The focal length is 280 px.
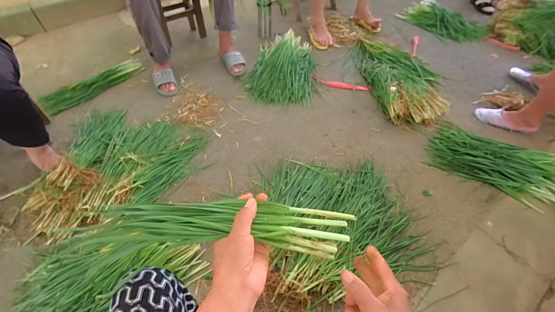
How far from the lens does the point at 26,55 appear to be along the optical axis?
1482mm

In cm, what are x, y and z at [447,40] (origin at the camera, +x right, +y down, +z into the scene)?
(104.4, -70.8, 171.8)

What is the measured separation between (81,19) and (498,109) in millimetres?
2326

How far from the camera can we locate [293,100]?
51.99 inches

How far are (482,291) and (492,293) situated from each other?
3.0 cm

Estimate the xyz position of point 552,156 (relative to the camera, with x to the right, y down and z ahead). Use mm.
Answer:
(1043, 1, 1065)

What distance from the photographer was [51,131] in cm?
114.9

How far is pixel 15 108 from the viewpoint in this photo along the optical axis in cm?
76.6

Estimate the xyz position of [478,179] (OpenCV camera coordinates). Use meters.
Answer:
(0.775, 0.089, 1.081)

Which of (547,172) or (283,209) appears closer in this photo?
(283,209)

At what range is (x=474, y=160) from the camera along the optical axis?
3.594 ft

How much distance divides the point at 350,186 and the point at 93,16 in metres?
1.852

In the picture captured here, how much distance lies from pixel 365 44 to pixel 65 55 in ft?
5.529

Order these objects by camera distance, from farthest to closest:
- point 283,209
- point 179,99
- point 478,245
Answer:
point 179,99, point 478,245, point 283,209

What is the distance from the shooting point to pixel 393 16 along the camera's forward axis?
1.903 meters

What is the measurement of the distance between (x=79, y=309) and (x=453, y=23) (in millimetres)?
2344

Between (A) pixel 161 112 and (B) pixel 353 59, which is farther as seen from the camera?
(B) pixel 353 59

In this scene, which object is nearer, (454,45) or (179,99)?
(179,99)

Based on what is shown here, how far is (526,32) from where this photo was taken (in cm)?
165.0

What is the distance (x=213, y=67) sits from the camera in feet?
4.879

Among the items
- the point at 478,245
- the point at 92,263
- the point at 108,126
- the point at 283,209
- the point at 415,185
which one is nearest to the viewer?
the point at 283,209

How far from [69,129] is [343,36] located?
1518mm

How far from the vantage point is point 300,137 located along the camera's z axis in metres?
1.191
